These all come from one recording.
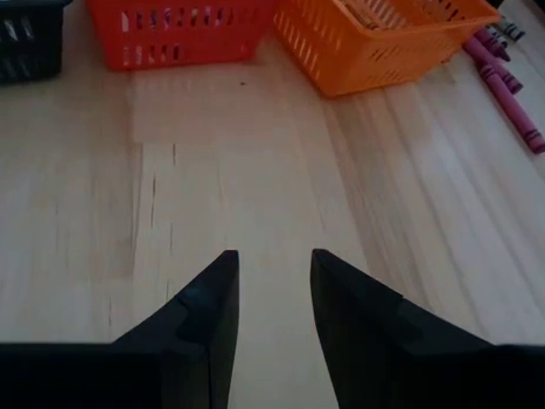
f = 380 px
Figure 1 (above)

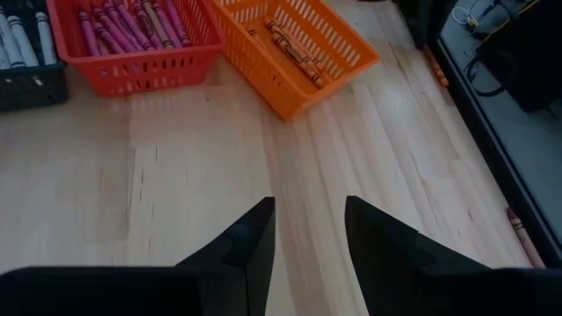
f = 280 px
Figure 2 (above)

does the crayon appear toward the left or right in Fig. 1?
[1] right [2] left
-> [1]
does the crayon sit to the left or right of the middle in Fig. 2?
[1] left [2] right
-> [1]
